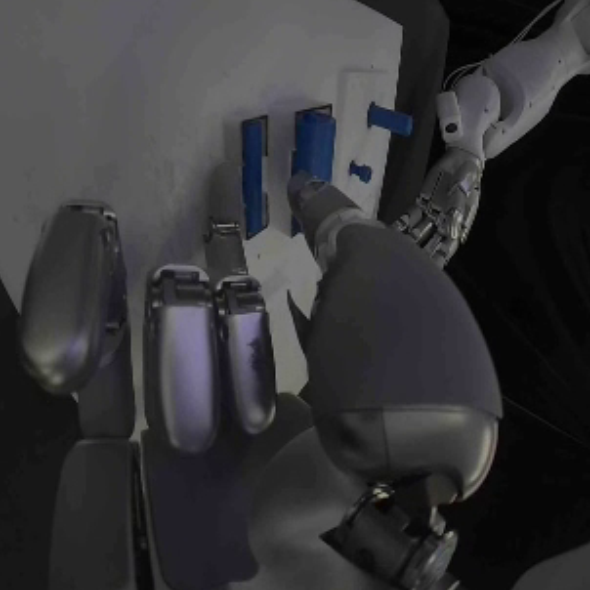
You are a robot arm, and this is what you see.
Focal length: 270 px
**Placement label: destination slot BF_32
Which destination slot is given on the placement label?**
Slot BF_32

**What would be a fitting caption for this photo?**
A robot hand reaches for blue pieces on a pale surface.

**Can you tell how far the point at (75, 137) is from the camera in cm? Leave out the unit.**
6.6

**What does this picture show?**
A robotic hand with metallic fingers reaches toward blue pieces on a pale board, while another robotic arm and hand appear at the right.

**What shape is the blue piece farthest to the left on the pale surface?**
It is a long, narrow bar.

